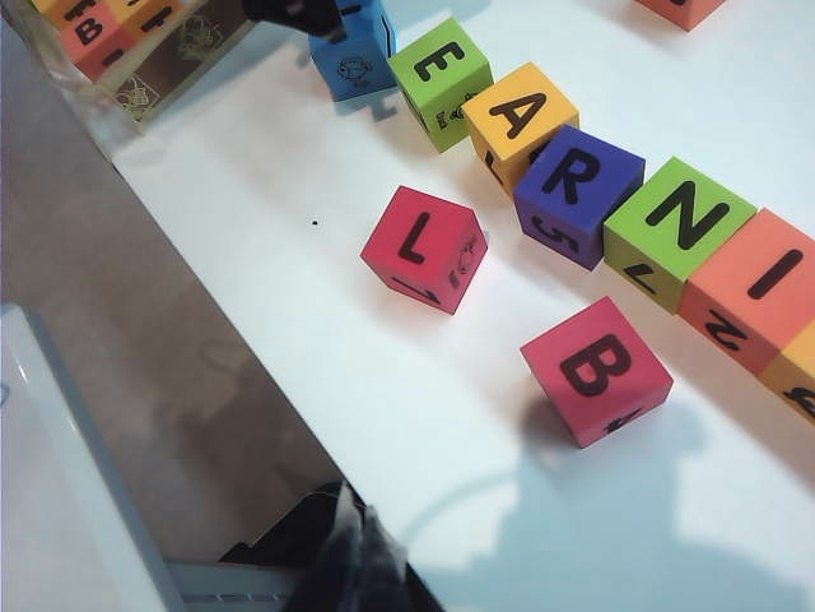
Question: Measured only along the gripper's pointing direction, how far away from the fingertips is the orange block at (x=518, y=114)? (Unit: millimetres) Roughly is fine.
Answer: 284 millimeters

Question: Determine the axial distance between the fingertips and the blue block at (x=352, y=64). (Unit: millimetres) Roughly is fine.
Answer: 382 millimeters

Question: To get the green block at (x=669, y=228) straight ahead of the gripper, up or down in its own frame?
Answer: down

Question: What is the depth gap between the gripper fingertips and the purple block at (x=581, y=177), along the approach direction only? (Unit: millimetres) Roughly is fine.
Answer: 240 millimeters

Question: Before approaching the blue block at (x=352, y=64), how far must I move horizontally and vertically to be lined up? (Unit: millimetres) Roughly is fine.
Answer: 44 millimeters left, 10 millimeters up

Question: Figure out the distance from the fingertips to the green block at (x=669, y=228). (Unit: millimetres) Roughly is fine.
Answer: 246 millimeters

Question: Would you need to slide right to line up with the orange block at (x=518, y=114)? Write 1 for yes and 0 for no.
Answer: 1

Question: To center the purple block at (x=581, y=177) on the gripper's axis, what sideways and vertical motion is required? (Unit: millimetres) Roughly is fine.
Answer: 93 millimeters right, 23 millimeters down

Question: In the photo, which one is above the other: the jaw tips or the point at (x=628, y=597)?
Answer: the jaw tips

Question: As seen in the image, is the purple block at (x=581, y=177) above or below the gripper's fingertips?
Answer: above

